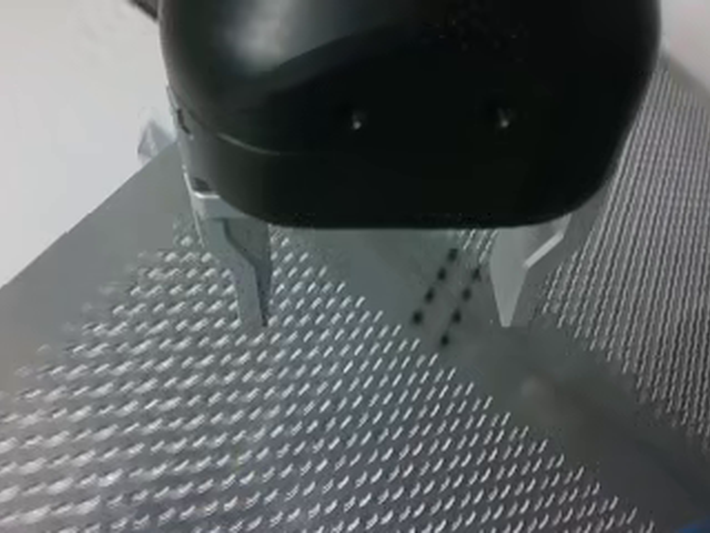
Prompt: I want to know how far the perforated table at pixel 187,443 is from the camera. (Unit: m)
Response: Approx. 0.436m

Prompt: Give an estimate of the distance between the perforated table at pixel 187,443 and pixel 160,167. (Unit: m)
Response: Approx. 0.225m

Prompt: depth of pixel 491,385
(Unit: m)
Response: Approx. 0.584m

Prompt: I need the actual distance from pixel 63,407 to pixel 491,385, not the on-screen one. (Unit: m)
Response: Approx. 0.345m

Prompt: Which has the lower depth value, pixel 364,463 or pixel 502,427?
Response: Pixel 364,463

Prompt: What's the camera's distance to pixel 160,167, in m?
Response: Approx. 0.539m

